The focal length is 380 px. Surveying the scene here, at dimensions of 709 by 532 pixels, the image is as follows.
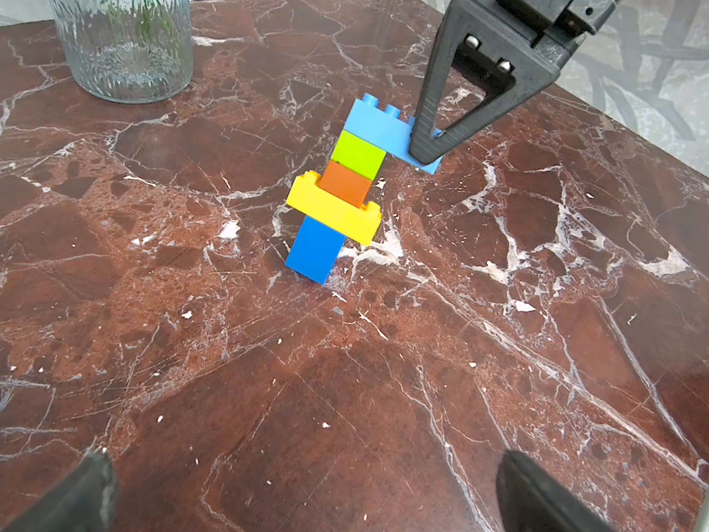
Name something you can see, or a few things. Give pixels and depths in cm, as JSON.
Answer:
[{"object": "long blue top bar", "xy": [378, 122], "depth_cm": 24.5}, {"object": "long yellow bar", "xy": [331, 206], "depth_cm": 26.3}, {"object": "lime green brick", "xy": [357, 151], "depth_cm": 24.8}]

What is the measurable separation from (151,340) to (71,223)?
116mm

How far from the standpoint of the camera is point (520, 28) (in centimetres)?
21.0

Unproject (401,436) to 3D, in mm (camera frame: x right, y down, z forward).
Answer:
(27, 99, 247)

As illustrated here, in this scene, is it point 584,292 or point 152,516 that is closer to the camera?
point 152,516

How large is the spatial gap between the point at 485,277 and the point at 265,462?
0.743ft

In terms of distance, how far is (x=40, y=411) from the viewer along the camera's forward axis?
0.640 feet

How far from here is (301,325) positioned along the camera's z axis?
27.0 centimetres

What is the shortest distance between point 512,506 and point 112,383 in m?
0.217

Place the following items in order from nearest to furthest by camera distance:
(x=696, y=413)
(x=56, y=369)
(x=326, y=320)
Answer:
1. (x=56, y=369)
2. (x=326, y=320)
3. (x=696, y=413)

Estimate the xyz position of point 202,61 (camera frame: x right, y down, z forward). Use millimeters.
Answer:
(-180, -227, 426)

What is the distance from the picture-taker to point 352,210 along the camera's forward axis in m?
0.265

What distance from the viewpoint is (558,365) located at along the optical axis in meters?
0.311

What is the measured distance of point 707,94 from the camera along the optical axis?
0.586 metres

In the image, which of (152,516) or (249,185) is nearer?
(152,516)

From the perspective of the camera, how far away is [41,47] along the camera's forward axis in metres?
0.367

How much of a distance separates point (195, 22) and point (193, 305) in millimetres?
402

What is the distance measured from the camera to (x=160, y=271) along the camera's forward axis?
26.2cm
